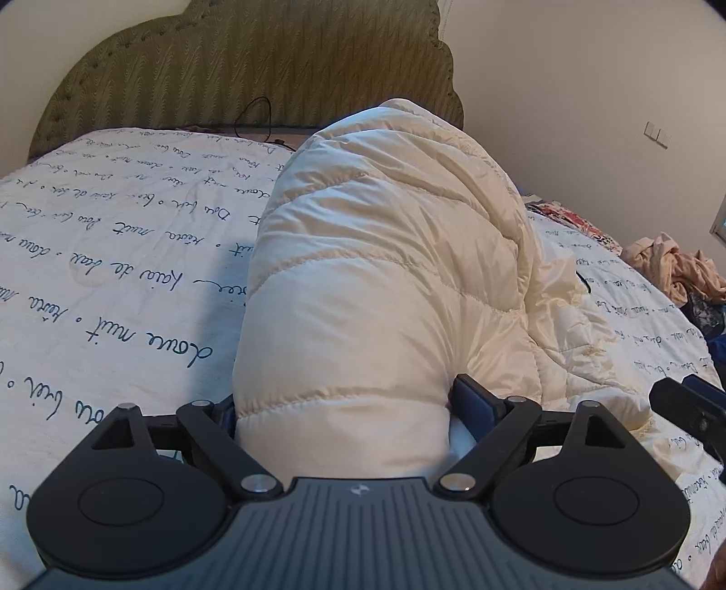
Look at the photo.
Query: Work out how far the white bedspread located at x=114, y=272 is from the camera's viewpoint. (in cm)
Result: approximately 22.4 cm
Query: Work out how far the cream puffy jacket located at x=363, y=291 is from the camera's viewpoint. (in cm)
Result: approximately 13.2 cm
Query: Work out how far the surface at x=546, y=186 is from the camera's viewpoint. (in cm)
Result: approximately 168.4 cm
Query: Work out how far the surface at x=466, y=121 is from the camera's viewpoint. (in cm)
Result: approximately 185.2 cm
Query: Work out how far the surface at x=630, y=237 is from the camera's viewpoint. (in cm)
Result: approximately 143.9 cm
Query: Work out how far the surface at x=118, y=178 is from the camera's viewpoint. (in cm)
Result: approximately 35.0 cm
